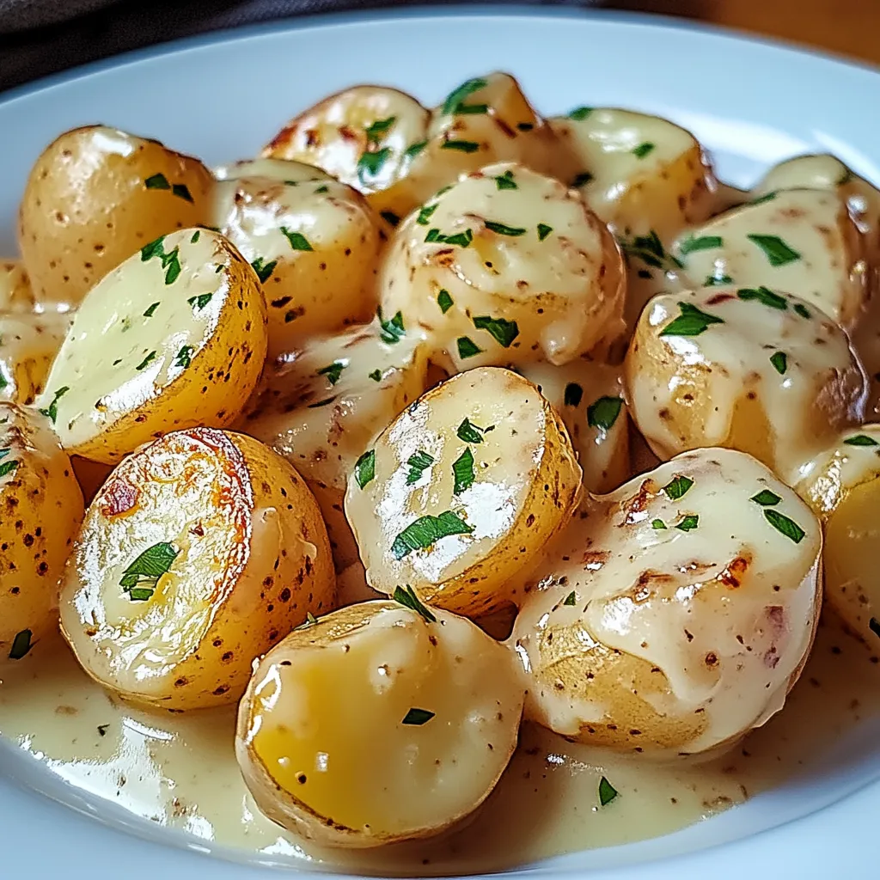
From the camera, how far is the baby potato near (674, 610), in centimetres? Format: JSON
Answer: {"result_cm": 21.5}
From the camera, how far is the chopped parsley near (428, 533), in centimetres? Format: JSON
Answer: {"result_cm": 23.2}
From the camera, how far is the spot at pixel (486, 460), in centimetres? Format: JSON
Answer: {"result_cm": 23.4}
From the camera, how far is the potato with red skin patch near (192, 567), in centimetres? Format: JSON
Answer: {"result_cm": 22.8}
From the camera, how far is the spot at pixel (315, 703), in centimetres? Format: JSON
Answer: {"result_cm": 21.0}
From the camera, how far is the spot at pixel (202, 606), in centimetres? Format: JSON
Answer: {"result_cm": 22.5}
